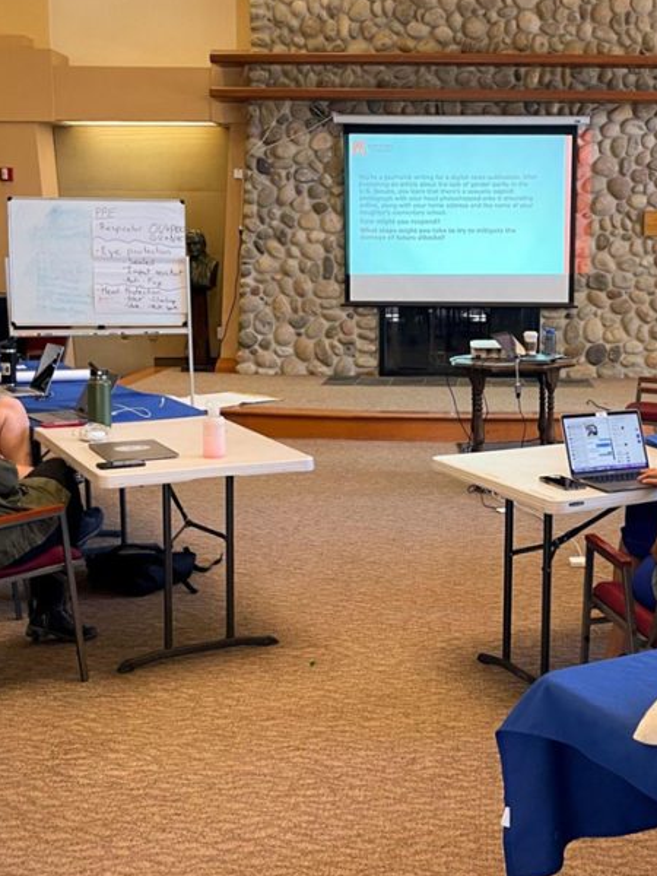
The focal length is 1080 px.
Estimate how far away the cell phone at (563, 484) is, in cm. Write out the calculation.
Edges: (539, 478), (586, 486)
Actual span across the view ≈ 14.3 cm
Span in the image = √((586 − 539)² + (486 − 478)²) = 48 px
Depth = focal length × actual span ÷ span in the image = 1080 × 14.3 ÷ 48 = 321.8 cm
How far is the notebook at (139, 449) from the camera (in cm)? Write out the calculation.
Edges: (92, 451), (176, 451)
Actual span across the view ≈ 28.0 cm
Span in the image = 176 − 92 = 84 px
Depth = focal length × actual span ÷ span in the image = 1080 × 28.0 ÷ 84 = 360.0 cm
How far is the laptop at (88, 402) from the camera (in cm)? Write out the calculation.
Edges: (31, 382), (116, 382)
Actual span across the view ≈ 32.9 cm
Span in the image = 116 − 31 = 85 px
Depth = focal length × actual span ÷ span in the image = 1080 × 32.9 ÷ 85 = 418.0 cm
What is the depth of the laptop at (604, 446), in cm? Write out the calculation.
Edges: (565, 451), (647, 452)
Actual span across the view ≈ 25.3 cm
Span in the image = √((647 − 565)² + (452 − 451)²) = 82 px
Depth = focal length × actual span ÷ span in the image = 1080 × 25.3 ÷ 82 = 333.2 cm
